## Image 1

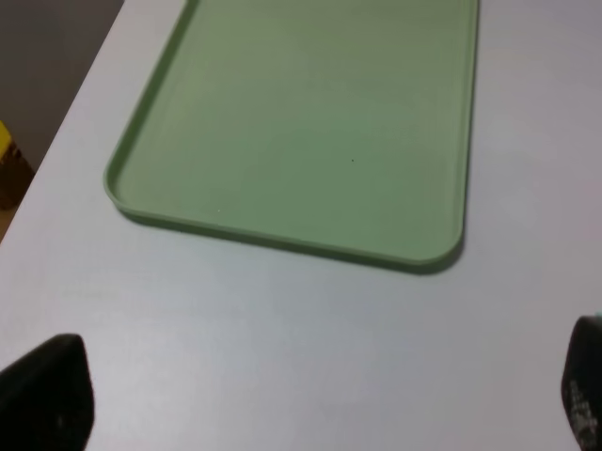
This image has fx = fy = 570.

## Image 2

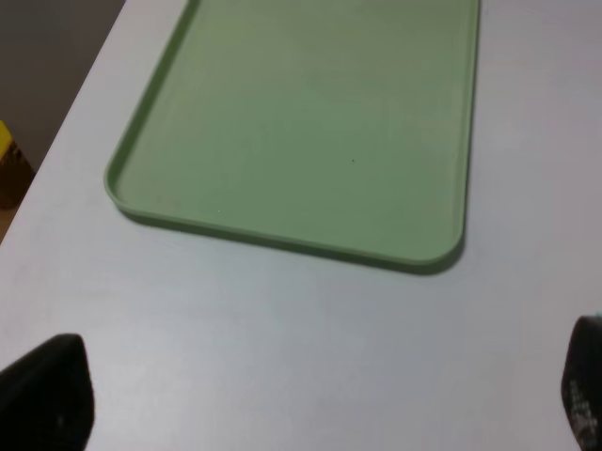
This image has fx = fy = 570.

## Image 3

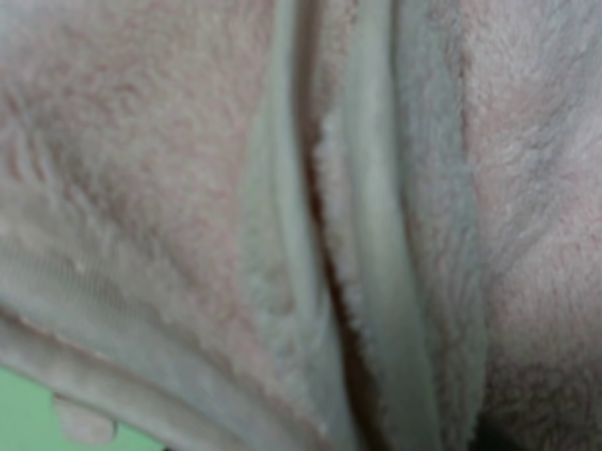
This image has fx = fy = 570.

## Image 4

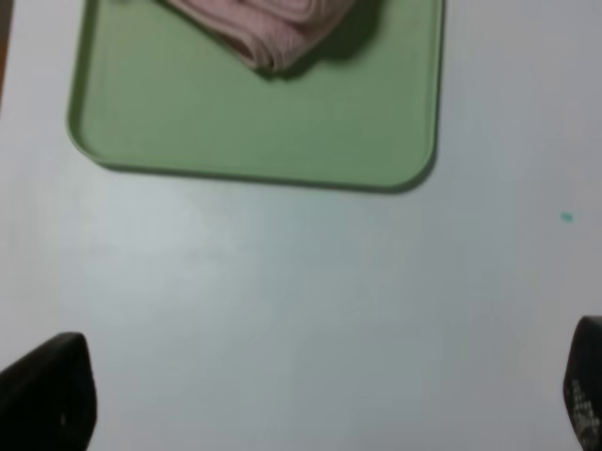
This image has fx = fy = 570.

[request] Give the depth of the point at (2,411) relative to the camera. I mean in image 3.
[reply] I'd estimate 6.6 in.
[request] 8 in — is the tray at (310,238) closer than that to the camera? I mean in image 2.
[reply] no
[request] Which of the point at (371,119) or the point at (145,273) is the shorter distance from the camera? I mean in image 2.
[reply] It looks like the point at (145,273) is nearer.
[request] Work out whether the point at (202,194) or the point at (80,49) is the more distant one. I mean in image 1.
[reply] It's the point at (80,49).
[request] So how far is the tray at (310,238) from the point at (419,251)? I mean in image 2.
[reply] Around 2.9 in.
